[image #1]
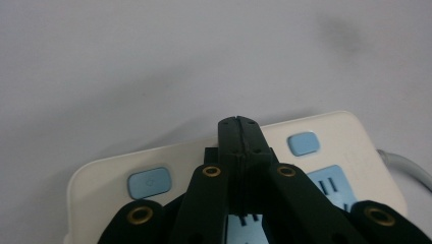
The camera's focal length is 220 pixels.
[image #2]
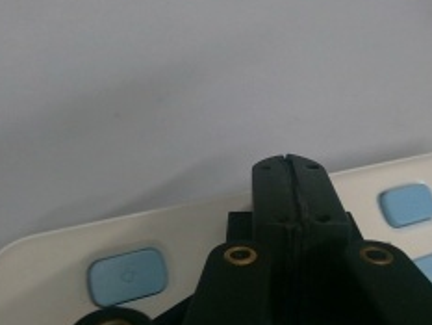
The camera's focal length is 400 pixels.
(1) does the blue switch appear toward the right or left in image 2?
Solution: Left.
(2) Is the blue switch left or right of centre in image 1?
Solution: Left.
